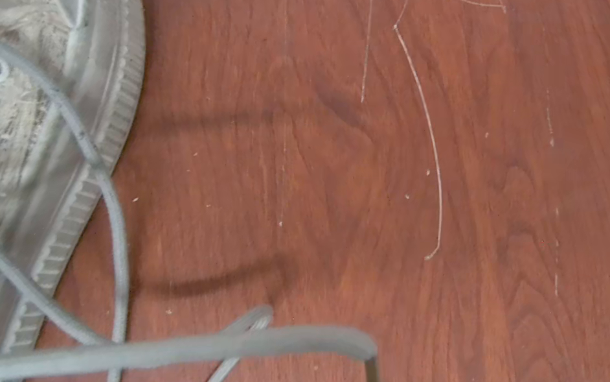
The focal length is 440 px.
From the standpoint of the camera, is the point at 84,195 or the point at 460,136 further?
the point at 460,136

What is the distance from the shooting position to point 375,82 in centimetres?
22.3

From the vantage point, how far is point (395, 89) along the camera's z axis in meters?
0.224

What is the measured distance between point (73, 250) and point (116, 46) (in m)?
0.080

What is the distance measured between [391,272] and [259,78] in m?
0.109

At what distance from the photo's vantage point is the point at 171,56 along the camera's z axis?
21.6 cm

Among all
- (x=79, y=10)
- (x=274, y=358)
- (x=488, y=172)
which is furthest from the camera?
(x=488, y=172)

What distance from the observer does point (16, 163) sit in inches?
6.40

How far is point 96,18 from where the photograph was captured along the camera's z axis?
175 millimetres

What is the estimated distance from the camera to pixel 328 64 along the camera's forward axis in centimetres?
22.2

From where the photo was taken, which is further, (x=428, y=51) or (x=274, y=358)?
(x=428, y=51)

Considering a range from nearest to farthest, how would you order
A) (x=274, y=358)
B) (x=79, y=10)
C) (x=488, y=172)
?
(x=79, y=10)
(x=274, y=358)
(x=488, y=172)

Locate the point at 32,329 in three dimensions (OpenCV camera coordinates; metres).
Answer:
(-0.100, 0.048, 0.187)

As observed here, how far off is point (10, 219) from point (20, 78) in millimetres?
44

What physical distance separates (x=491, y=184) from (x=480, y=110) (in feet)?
0.127

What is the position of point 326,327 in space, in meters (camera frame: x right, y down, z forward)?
(0.011, 0.056, 0.196)

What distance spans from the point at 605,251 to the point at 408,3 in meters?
0.172

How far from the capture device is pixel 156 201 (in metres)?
0.206

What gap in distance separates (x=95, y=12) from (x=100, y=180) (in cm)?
5.9

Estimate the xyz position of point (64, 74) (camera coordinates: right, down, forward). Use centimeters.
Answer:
(-8.2, -3.9, 17.0)

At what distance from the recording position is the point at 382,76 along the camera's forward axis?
224 mm

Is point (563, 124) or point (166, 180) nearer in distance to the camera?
point (166, 180)

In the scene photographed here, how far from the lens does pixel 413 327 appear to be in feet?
0.684
